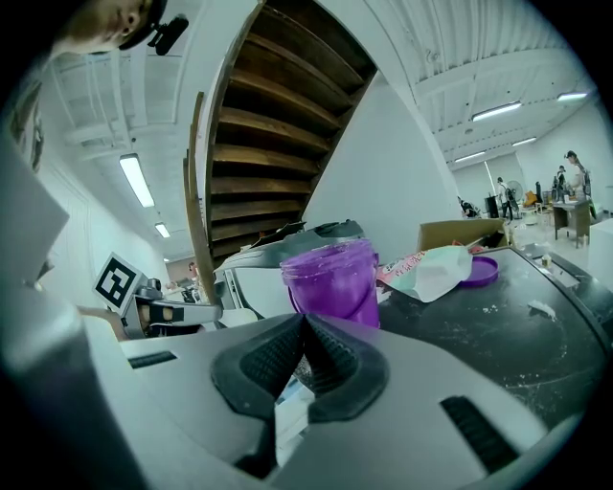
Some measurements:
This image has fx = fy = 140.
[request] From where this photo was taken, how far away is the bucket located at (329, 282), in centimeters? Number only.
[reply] 18.6
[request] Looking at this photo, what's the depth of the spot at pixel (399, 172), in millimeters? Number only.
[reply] 1118
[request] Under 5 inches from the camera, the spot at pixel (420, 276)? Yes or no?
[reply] No.
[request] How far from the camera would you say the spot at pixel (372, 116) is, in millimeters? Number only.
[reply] 1100
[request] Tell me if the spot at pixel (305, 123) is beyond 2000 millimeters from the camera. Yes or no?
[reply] No.
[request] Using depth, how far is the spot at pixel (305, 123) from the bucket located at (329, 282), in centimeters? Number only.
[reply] 151.9
